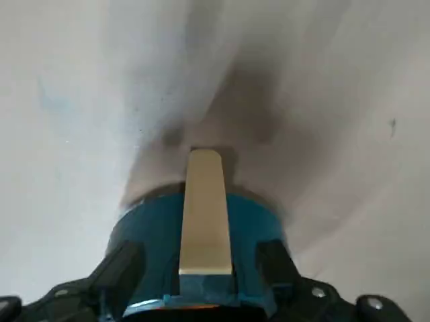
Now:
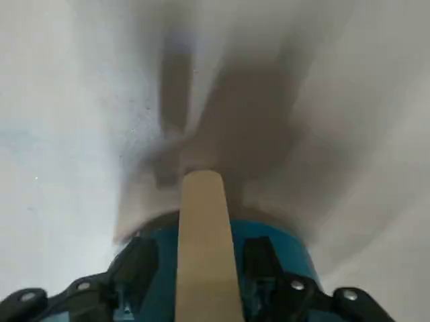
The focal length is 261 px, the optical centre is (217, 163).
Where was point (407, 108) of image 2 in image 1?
[370, 112]
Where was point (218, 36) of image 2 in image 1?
[232, 42]
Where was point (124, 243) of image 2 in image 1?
[129, 208]
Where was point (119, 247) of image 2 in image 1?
[124, 210]
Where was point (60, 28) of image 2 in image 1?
[113, 24]
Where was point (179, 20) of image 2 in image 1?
[204, 27]
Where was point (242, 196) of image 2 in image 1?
[236, 174]
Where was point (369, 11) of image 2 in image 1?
[343, 36]
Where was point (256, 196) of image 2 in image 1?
[247, 174]
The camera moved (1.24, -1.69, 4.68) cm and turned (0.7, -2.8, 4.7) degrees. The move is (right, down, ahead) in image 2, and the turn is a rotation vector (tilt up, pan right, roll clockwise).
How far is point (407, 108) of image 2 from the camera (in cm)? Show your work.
Same point in image 1: (370, 112)
Lens distortion: small
With the camera's turn undone = (370, 112) rotated by (-0.7, 2.8, -4.7) degrees = (382, 101)
Parallax in x = 382 - 407 = -25 px
Pixels from centre = 382 - 217 = 165 px
Depth = (focal length · move right - pixels from centre · move ahead) / parallax = (261 · 1.24 - 165 · 4.68) / (-25) = (323.64 - 772.2) / (-25) = -448.56 / (-25) = 17.9 cm
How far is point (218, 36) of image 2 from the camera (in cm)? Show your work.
Same point in image 1: (232, 42)
Lens distortion: small
With the camera's turn undone = (232, 42) rotated by (-0.7, 2.8, -4.7) degrees = (235, 44)
Parallax in x = 235 - 218 = 17 px
Pixels from centre = 235 - 217 = 18 px
Depth = (focal length · move right - pixels from centre · move ahead) / parallax = (261 · 1.24 - 18 · 4.68) / 17 = (323.64 - 84.24) / 17 = 239.4 / 17 = 14.1 cm
